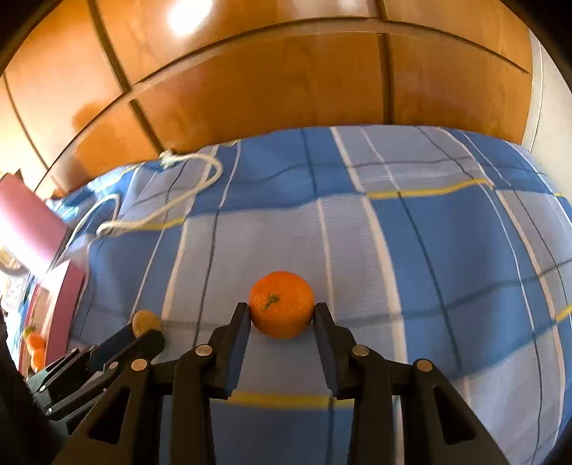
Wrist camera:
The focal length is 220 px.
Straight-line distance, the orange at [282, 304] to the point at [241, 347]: 3.1 cm.
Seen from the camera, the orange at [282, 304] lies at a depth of 11.0 cm.
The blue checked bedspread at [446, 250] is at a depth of 13.1 cm.
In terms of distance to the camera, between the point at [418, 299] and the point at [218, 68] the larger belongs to the point at [218, 68].
